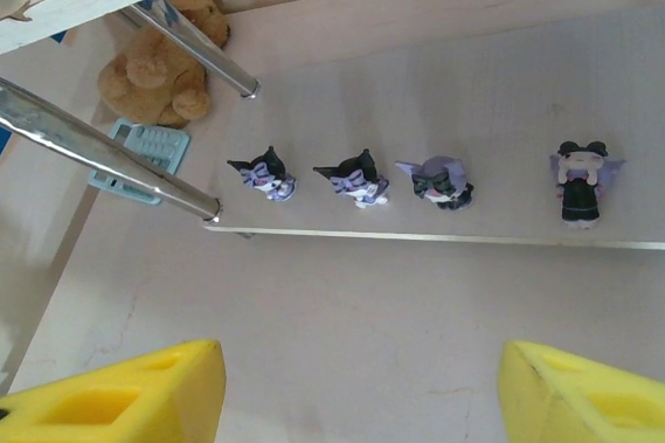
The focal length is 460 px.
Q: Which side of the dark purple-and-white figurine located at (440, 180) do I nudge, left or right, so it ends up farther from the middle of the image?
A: left
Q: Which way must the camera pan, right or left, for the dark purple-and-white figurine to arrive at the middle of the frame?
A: right
